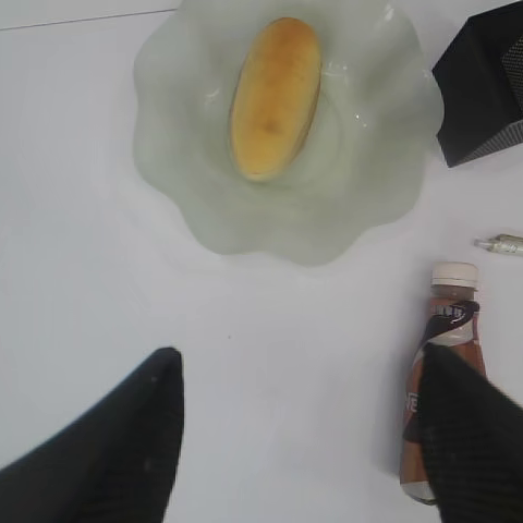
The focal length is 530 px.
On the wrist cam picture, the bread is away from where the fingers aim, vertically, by 25 millimetres up.
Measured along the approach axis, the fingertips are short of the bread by 266 millimetres.
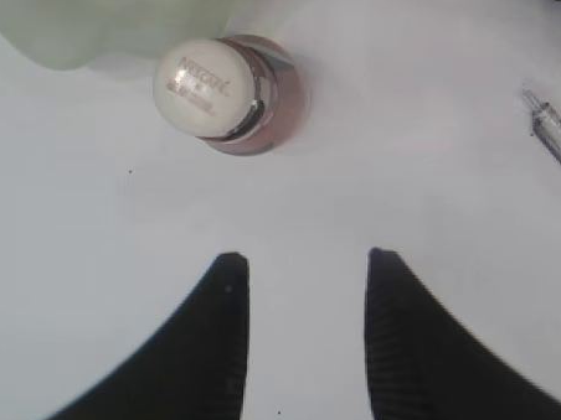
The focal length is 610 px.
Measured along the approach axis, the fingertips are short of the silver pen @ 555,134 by 217 millimetres.
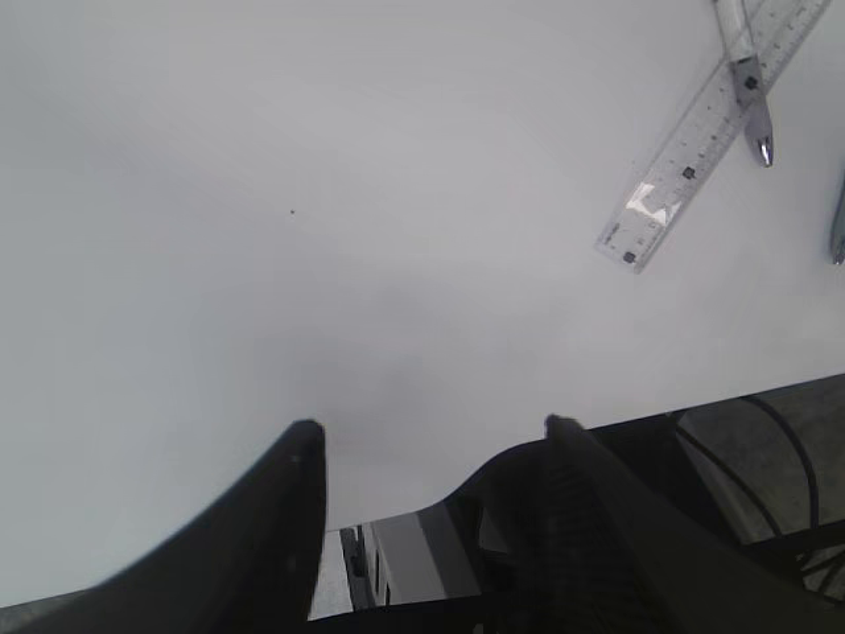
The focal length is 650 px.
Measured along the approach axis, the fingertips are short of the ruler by 236 millimetres.
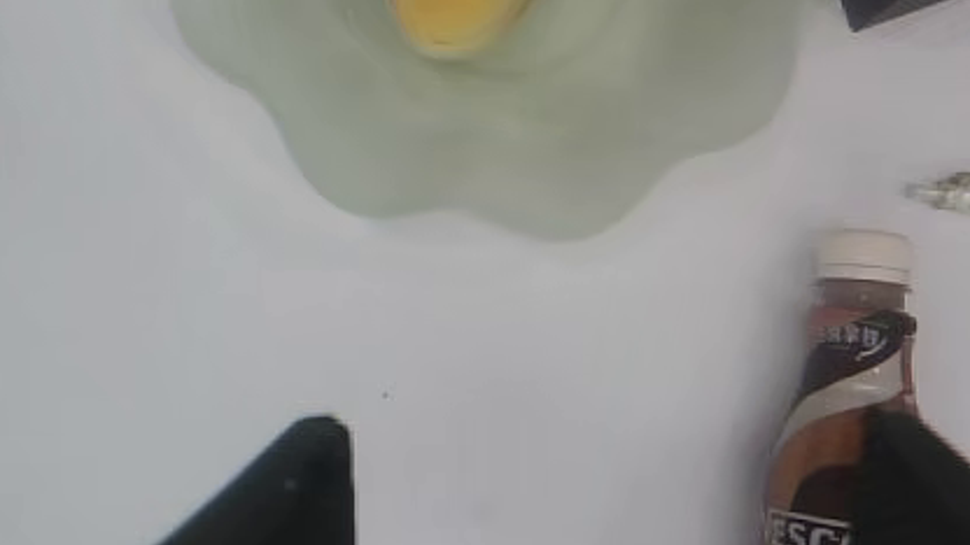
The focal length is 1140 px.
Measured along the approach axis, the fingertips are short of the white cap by 253 millimetres.
